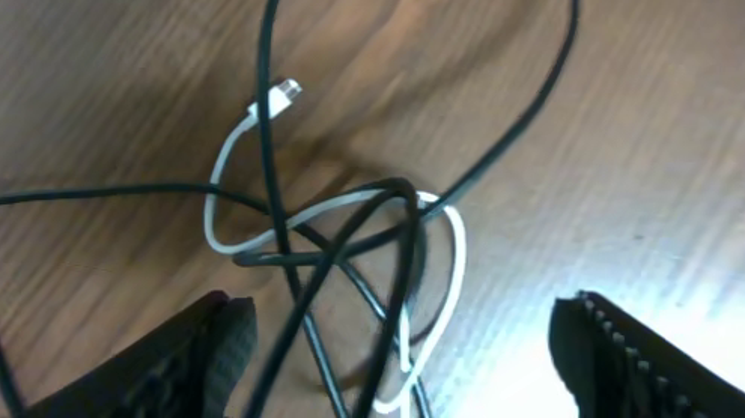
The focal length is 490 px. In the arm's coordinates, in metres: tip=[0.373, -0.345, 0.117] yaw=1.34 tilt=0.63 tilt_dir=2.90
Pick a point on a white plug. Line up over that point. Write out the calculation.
White plug: pixel (283, 96)
Going straight down, the gripper lands at: (397, 272)
Gap right in the picture ≈ -0.054 m
Gap up in the picture ≈ 0.079 m
Picture right, in the arm's axes = (cos(yaw), sin(yaw)) = (cos(1.34), sin(1.34)) = (0.229, 0.973)
Picture up, in the arm's axes = (-sin(yaw), cos(yaw)) = (-0.973, 0.229)
Move = gap right × picture right + gap up × picture up = -0.054 × (0.229, 0.973) + 0.079 × (-0.973, 0.229) = (-0.089, -0.034) m
Goal = tip + move = (0.373, -0.345) + (-0.089, -0.034) = (0.284, -0.379) m
Length of the move = √((-0.089)² + (-0.034)²) = 0.095 m
Lined up before moving (within 0.02 m)? 0.095 ≥ 0.02, so no
